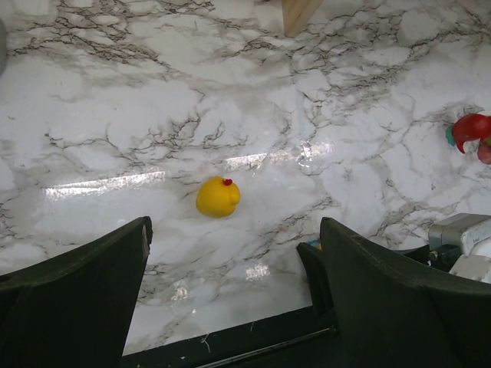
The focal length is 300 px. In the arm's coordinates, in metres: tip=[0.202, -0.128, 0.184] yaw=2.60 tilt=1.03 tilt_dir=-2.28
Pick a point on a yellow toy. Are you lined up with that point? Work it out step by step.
Yellow toy: pixel (219, 195)
Where the gripper would land if lowered straight down: (197, 225)
Gap right in the picture: about 0.013 m
Gap up in the picture: about 0.027 m
Picture right, in the arm's axes = (cos(yaw), sin(yaw)) = (cos(2.60), sin(2.60)) = (-0.857, 0.516)
Picture up, in the arm's axes = (-sin(yaw), cos(yaw)) = (-0.516, -0.857)
Move = gap right * picture right + gap up * picture up = 0.013 * (-0.857, 0.516) + 0.027 * (-0.516, -0.857) = (-0.025, -0.016) m
Target = tip + move = (0.202, -0.128) + (-0.025, -0.016) = (0.177, -0.144) m
Length of the move = sqrt((-0.025)^2 + (-0.016)^2) = 0.030 m
Lined up (within 0.02 m)? 0.030 >= 0.02, so no
